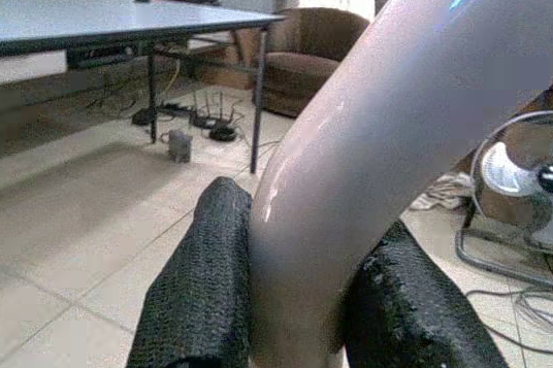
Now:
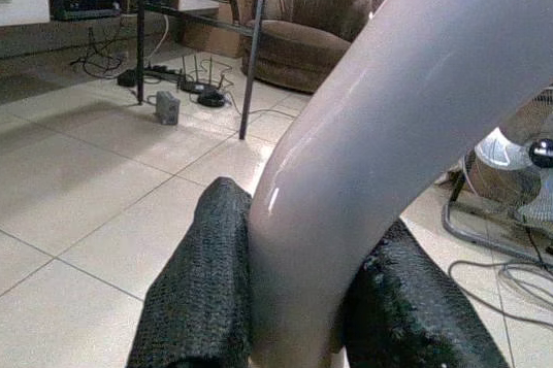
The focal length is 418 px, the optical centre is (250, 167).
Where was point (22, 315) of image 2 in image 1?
[44, 363]
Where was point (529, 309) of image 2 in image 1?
[549, 340]
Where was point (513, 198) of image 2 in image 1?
[526, 222]
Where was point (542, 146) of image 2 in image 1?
[550, 171]
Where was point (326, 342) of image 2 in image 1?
on the gripper
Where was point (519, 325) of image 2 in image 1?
[538, 357]
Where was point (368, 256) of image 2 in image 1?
on the gripper
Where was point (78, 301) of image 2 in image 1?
[97, 346]
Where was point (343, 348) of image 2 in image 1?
on the gripper
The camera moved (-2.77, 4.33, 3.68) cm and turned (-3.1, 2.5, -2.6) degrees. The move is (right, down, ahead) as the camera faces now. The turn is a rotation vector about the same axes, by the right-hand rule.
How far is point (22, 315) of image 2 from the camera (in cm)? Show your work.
Match in image 1: (44, 363)
Lens distortion: small
Corrected for the turn = (44, 363) rotated by (3.1, -2.5, 2.6) degrees = (18, 330)
Shift in y = 330 − 315 = 15 px
Pixels from centre = 330 − 167 = 163 px
Depth = (focal length × move down − pixels from centre × move ahead) / shift = (418 × 4.33 − 163 × 3.68) / 15 = (1809.94 − 599.84) / 15 = 1210.1 / 15 = 80.7 cm
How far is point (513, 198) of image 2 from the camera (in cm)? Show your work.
Match in image 1: (526, 222)
Lens distortion: small
Corrected for the turn = (526, 222) rotated by (3.1, -2.5, 2.6) degrees = (497, 210)
Shift in x = 497 − 513 = -16 px
Pixels from centre = 497 − 250 = 247 px
Depth = (focal length × move right − pixels from centre × move ahead) / shift = (418 × (-2.77) − 247 × 3.68) / (-16) = (-1157.86 − 908.96) / (-16) = -2066.82 / (-16) = 129.2 cm
